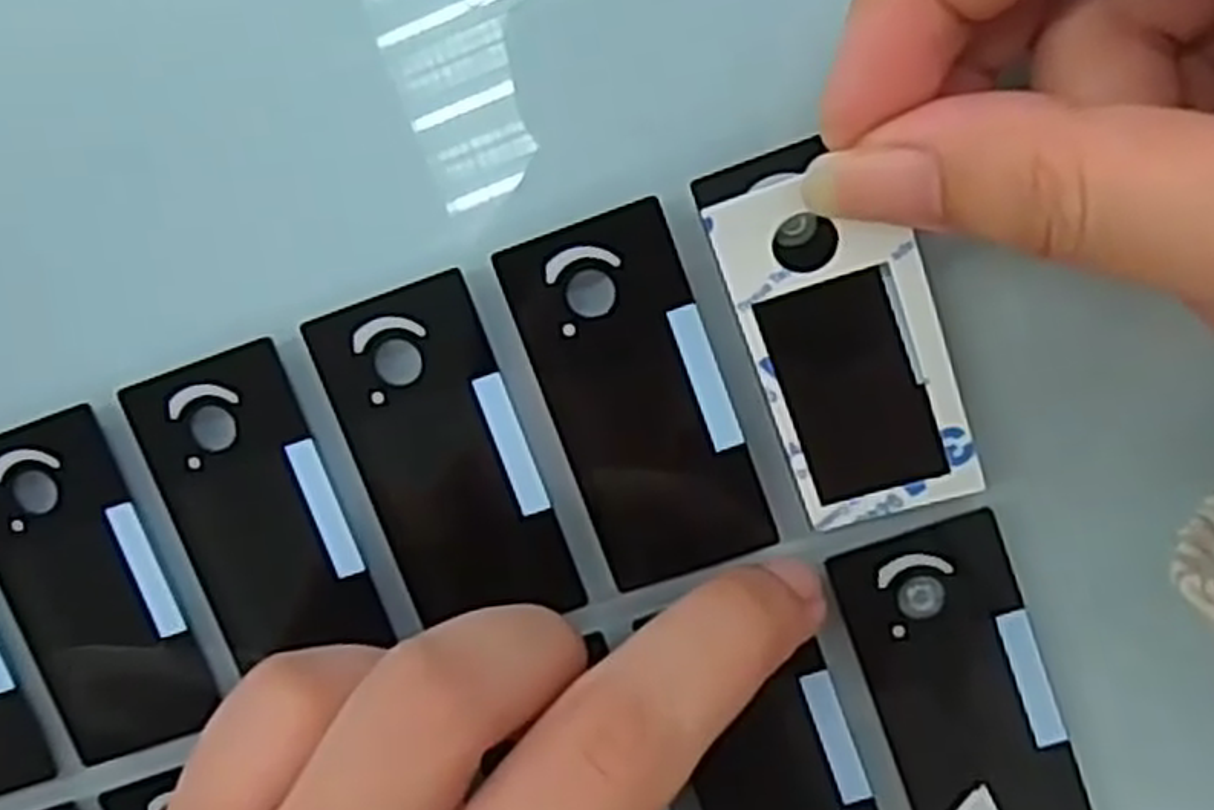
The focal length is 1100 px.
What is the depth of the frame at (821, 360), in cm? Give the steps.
Endpoints: (780, 150), (910, 510)
Actual size ≈ 5.7 cm
Size in pixels = √((910 - 780)² + (510 - 150)²) = 383 px
Depth = focal length · actual size / size in pixels = 1100 · 5.7 / 383 = 16.4 cm
